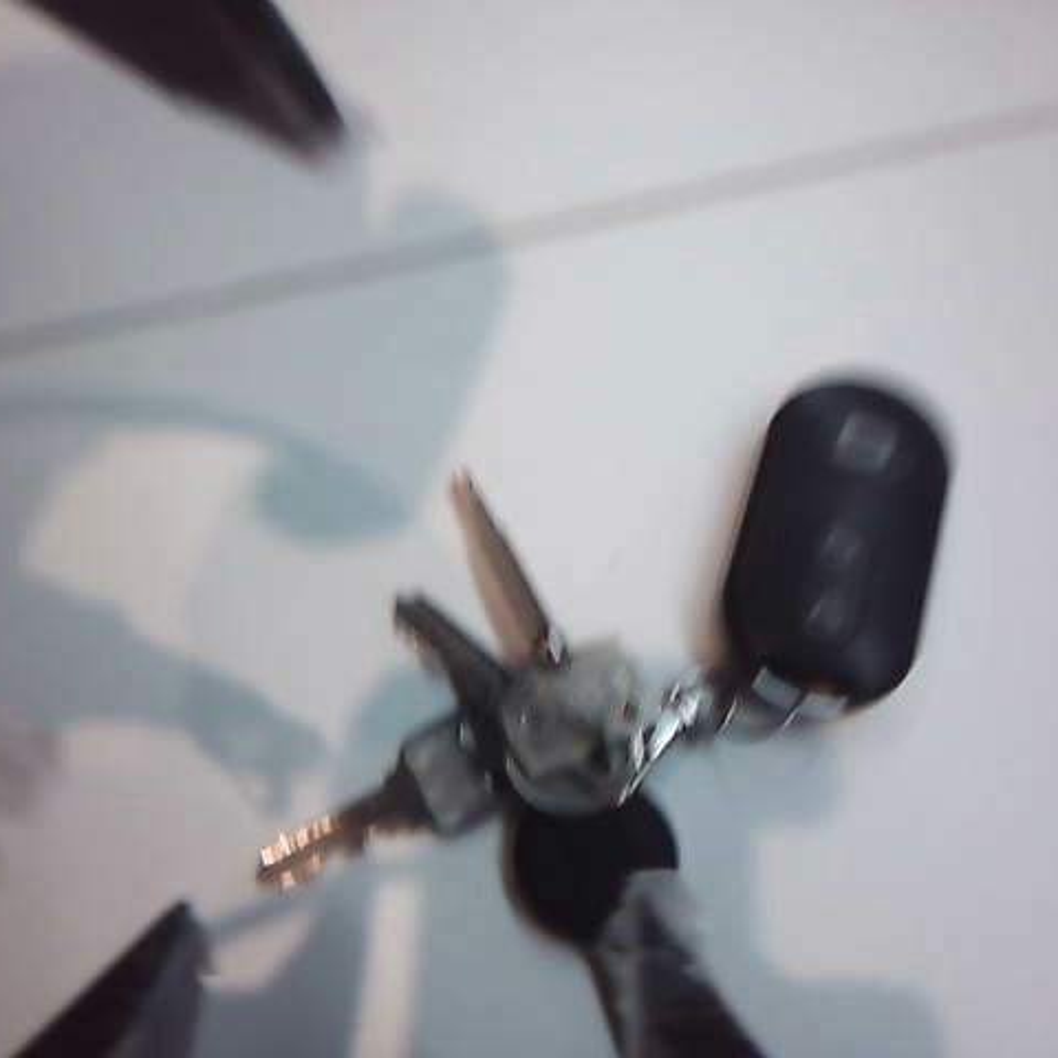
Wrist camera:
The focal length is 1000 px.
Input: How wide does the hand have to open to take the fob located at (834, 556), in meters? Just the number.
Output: 0.034
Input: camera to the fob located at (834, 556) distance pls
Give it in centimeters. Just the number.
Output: 17.8
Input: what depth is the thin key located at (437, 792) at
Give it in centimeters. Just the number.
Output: 17.7
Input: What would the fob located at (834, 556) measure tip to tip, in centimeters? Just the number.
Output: 6.5
